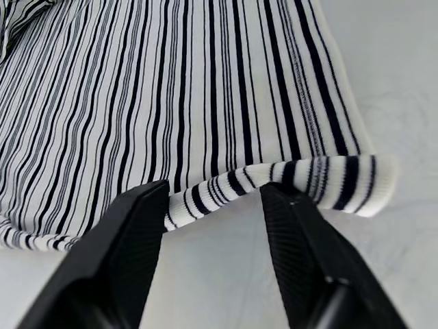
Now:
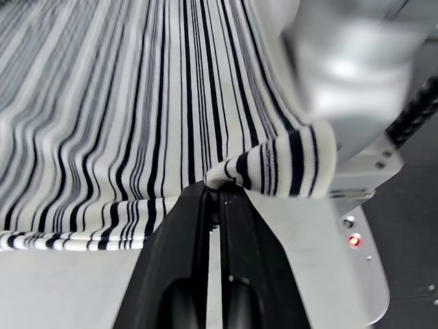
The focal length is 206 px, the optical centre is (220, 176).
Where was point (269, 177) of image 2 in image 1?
moved
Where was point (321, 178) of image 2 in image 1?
moved
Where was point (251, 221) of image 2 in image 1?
on the gripper
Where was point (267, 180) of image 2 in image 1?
moved
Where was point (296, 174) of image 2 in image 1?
on the gripper
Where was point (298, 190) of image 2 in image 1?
on the gripper
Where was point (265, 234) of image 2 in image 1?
on the gripper
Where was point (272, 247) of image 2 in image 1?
on the gripper
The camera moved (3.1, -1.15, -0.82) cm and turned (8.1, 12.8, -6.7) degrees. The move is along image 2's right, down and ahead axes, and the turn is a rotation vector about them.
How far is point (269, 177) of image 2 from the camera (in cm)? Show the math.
Same point in image 1: it moved, so can't triangulate
Depth by eye ≈ 7.6 cm
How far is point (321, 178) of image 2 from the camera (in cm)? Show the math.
Same point in image 1: it moved, so can't triangulate
Depth by eye ≈ 7.1 cm
